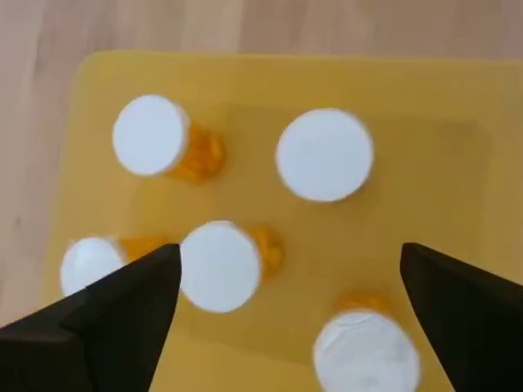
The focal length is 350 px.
**Question:** Which is it in the photo: is the yellow tray @ x=467, y=120 to the left or to the right of the white cap @ x=325, y=154?
**Answer:** right

**Question:** Approaching the yellow tray @ x=467, y=120: gripper down or up in the image?
**Answer:** up

